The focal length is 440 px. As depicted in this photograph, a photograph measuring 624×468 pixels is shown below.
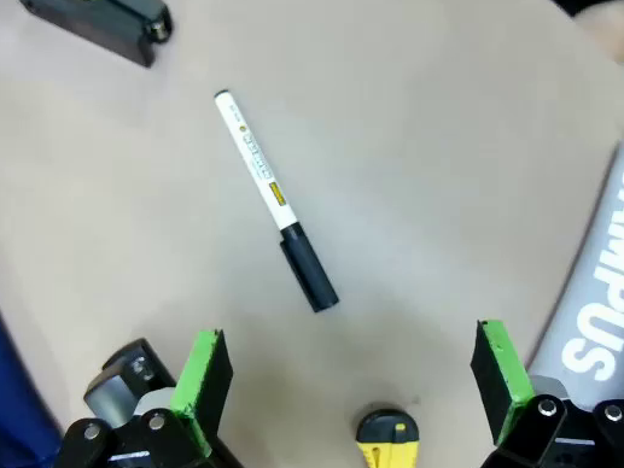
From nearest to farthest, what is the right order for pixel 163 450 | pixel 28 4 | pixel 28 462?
pixel 163 450 → pixel 28 462 → pixel 28 4

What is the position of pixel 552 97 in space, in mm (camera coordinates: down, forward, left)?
(-97, 271, -170)

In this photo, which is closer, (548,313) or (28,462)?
(28,462)

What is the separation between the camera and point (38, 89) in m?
0.240

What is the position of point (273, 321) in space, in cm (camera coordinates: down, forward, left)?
(4.9, 24.3, 2.2)

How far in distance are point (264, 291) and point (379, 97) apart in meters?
0.134

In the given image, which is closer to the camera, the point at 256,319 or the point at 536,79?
the point at 256,319

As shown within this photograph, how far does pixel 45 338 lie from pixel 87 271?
0.169 feet

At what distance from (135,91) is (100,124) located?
30 mm

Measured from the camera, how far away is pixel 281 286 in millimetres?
245

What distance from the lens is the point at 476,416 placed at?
248 mm

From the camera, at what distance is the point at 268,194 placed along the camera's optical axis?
0.792ft

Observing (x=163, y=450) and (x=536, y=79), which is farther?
(x=536, y=79)

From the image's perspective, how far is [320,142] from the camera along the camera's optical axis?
253mm

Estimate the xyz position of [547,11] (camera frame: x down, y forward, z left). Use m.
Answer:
(-0.172, 0.278, -0.182)

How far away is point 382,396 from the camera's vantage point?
9.62 inches

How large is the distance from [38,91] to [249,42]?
14.3 cm

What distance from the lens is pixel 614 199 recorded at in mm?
258

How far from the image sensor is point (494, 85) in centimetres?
26.7

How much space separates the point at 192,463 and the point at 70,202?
0.680ft

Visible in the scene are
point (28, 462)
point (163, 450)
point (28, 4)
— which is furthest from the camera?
point (28, 4)

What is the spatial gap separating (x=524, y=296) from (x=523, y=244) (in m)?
0.033

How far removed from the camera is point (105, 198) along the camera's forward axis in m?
0.240
